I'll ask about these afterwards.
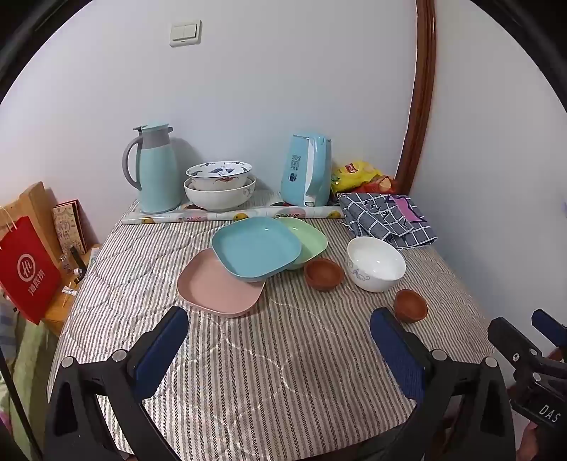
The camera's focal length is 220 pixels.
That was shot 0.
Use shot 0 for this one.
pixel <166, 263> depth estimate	398 mm
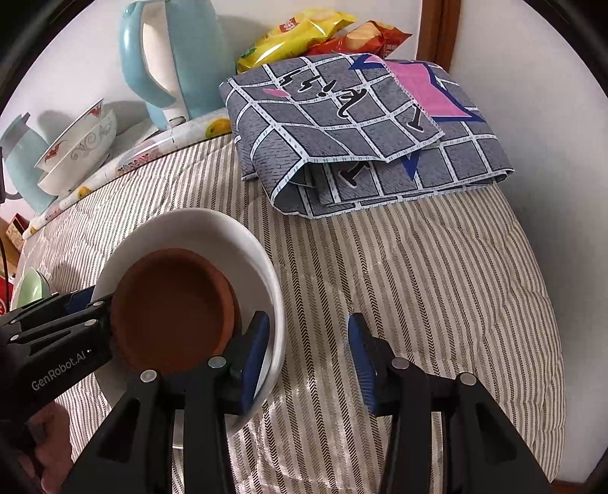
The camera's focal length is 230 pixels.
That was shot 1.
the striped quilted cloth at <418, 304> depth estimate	145 mm
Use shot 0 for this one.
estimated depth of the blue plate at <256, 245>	403 mm
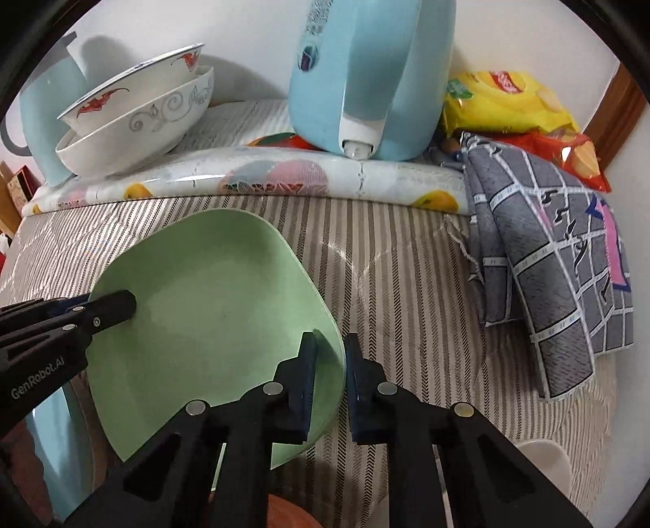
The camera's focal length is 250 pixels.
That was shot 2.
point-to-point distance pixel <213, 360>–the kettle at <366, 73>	173 mm
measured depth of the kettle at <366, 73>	93 mm
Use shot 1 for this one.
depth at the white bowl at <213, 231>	117 mm
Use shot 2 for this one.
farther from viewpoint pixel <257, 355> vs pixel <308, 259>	Pixel <308, 259>
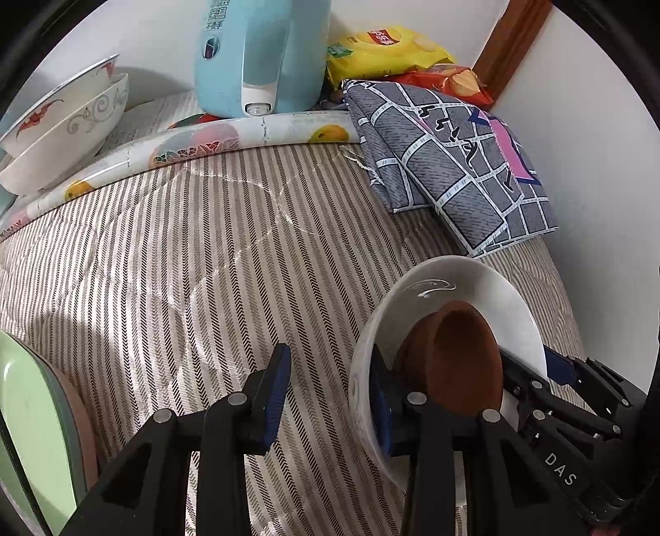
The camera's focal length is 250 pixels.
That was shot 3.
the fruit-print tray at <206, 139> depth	167 mm
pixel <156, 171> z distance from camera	170 mm
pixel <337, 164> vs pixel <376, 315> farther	Pixel <337, 164>
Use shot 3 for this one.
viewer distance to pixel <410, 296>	120 mm
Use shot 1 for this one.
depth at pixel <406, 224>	172 mm
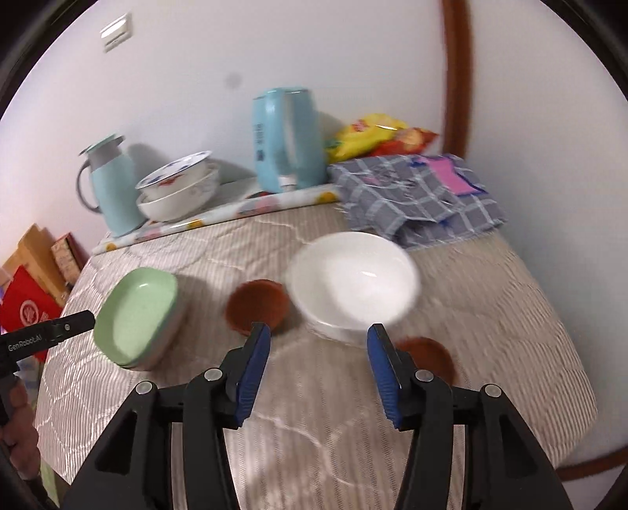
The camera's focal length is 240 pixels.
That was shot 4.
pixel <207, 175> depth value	435 mm
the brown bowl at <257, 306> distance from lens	266 mm
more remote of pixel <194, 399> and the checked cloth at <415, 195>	The checked cloth at <415, 195>
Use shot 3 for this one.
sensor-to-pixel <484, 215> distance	145 mm
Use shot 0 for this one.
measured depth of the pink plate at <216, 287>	359 mm
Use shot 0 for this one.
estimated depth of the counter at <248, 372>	254 mm
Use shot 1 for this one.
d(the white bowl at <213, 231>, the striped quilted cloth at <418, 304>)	136 mm
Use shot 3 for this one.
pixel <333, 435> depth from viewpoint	125 mm
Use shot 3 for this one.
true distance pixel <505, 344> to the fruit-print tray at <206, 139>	265 mm
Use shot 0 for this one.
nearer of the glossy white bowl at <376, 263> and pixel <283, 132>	The glossy white bowl at <376, 263>
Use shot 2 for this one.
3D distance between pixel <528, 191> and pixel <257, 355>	200 mm
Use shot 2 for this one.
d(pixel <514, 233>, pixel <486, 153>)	59 mm
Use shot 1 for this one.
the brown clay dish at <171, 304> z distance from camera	110 mm
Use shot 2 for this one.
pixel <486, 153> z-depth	130 mm
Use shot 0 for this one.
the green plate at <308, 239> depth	482 mm
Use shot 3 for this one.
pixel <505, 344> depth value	124 mm
